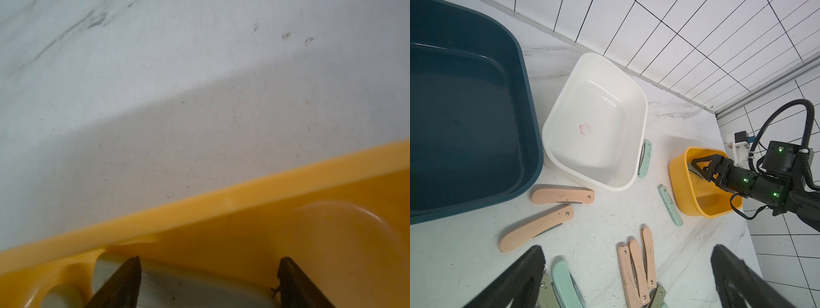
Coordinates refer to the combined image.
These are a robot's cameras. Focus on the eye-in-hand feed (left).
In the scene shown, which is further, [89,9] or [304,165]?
[89,9]

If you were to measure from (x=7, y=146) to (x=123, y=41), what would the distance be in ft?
0.340

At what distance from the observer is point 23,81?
0.476ft

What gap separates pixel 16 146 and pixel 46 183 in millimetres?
36

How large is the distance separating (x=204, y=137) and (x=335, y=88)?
0.243 feet

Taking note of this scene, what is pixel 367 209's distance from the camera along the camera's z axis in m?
0.088

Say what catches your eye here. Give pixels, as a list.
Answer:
- yellow box [240,195]

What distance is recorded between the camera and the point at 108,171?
0.404ft

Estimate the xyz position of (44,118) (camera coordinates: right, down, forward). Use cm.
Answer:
(-10.8, -2.2, 13.7)

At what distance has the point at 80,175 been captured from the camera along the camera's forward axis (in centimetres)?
12.7

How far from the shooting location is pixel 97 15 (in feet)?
0.459

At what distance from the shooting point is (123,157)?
0.123 metres

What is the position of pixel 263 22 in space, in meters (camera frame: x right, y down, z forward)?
(0.034, -0.071, 0.116)

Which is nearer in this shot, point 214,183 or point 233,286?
point 233,286

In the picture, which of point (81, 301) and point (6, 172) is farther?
point (6, 172)

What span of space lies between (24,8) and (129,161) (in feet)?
0.470

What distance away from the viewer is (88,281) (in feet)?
0.365

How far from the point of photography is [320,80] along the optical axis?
0.347 feet
